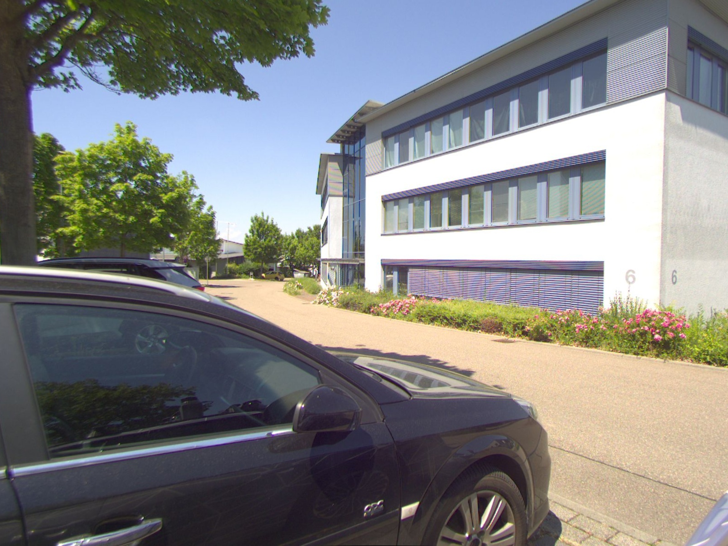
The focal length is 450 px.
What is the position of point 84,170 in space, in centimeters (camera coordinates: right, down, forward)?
(-1328, -470, 2192)

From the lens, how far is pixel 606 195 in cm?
1345

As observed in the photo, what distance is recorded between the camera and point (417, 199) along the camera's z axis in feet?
69.7

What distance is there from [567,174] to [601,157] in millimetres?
1357

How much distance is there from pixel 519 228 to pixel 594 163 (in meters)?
3.27

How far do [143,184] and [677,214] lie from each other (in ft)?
75.3

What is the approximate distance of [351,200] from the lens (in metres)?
33.1

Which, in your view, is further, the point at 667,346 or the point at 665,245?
the point at 665,245

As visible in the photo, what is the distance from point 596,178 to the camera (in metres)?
13.7

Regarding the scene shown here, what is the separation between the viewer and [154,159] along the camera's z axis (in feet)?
75.6

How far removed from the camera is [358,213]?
95.5 feet

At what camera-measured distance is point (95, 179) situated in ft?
72.3

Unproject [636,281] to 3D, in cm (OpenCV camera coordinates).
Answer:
(767, 23, 1244)

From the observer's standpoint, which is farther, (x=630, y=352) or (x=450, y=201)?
(x=450, y=201)

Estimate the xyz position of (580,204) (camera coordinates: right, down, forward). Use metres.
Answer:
(6.86, -2.06, 14.01)

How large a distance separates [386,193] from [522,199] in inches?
331

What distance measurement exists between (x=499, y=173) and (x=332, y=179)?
696 inches

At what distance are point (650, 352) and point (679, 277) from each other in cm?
497

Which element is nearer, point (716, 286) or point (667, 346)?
point (667, 346)

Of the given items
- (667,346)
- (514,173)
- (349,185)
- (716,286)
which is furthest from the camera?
(349,185)

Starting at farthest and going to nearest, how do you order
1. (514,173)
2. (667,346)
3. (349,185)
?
1. (349,185)
2. (514,173)
3. (667,346)

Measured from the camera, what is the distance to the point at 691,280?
41.4 feet

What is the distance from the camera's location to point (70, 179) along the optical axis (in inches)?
894
